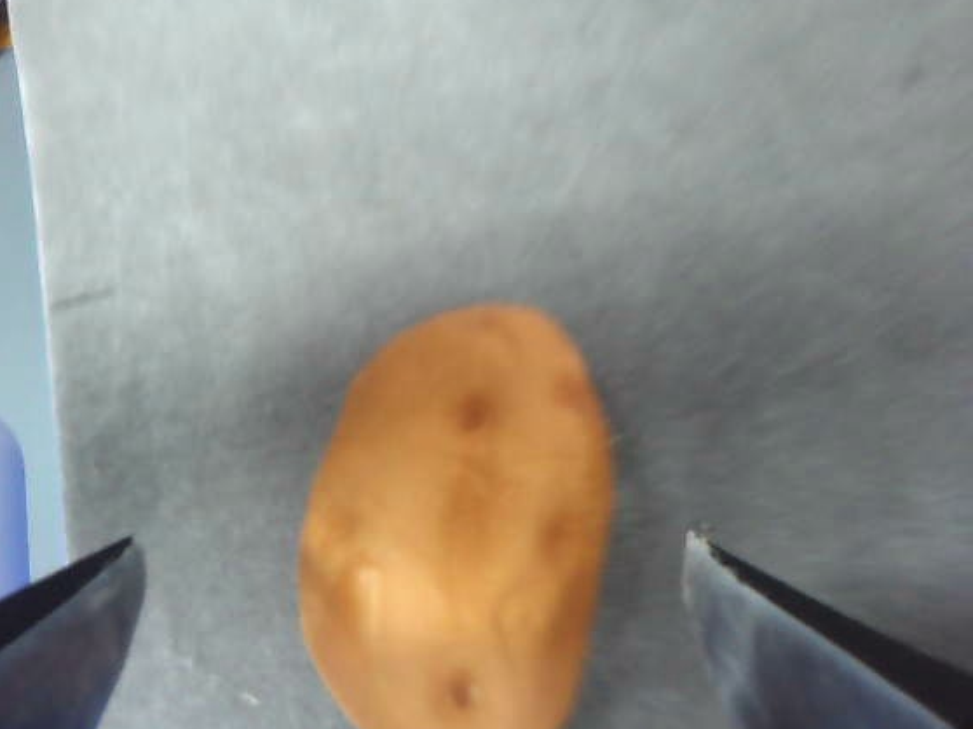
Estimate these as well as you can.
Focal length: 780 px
Q1. At what distance from the camera does the orange-tan potato at x=459, y=532 appear?
(A) 144 mm
(B) 231 mm
A1. A

Q2. How far to the left or right of where the gripper is pointing is the orange-tan potato at x=459, y=532?
A2. right by 6 mm

